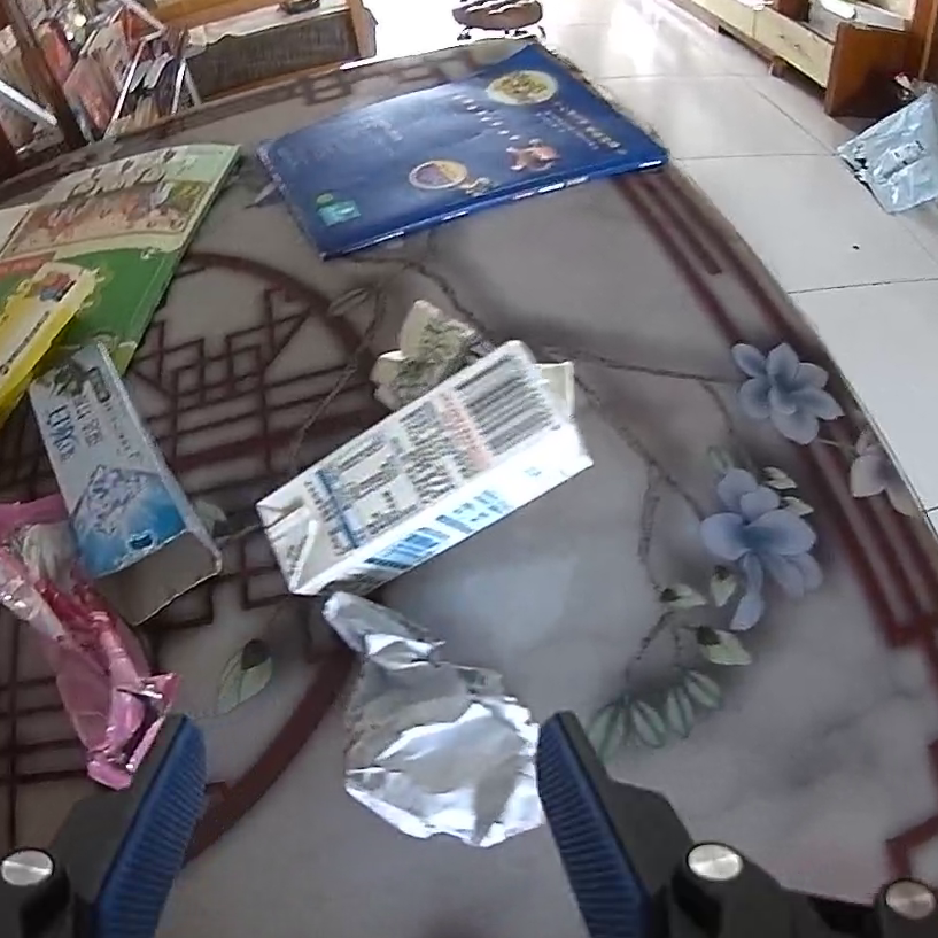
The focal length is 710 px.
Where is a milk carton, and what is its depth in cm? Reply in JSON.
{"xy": [423, 482], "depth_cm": 23.0}
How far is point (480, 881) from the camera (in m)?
0.23
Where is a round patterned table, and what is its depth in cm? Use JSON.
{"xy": [721, 656], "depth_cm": 24.9}
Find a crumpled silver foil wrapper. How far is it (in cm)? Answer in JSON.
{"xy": [435, 759], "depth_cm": 20.3}
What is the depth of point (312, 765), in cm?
26.0
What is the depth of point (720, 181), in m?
1.54
